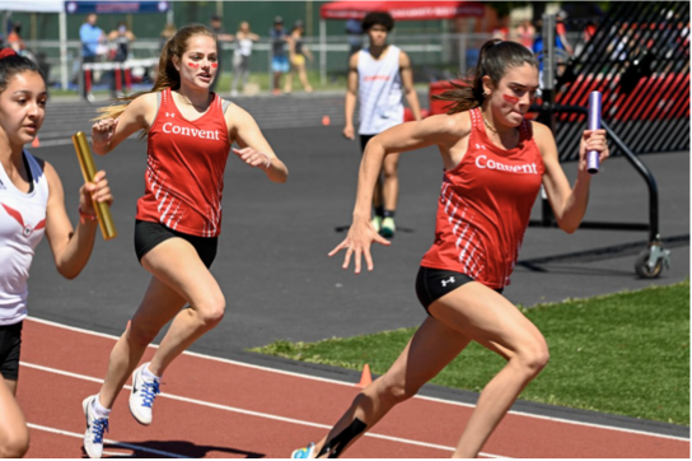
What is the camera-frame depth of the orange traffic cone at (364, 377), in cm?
815.6
